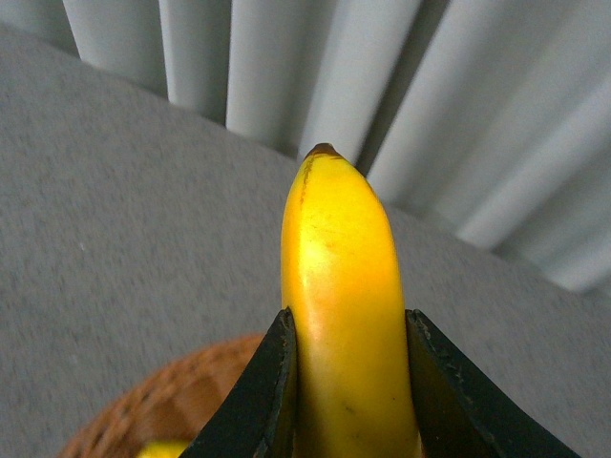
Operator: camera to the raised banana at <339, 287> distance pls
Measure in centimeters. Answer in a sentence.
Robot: The distance between the camera and the raised banana at <339, 287> comes out to 8.9 cm.
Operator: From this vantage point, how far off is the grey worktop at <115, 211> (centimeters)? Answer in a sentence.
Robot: From the viewpoint of this photo, the grey worktop at <115, 211> is 35.3 cm away.
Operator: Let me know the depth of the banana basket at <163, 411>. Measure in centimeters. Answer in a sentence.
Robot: The distance between the lens and the banana basket at <163, 411> is 21.1 cm.
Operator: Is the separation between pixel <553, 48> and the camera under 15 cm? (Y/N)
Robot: N
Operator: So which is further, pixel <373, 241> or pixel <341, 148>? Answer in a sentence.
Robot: Given pixel <373, 241> and pixel <341, 148>, the farther one from the lens is pixel <341, 148>.
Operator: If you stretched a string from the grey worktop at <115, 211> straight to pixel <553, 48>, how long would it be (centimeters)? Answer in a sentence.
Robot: The direct distance between the grey worktop at <115, 211> and pixel <553, 48> works out to 39.3 cm.
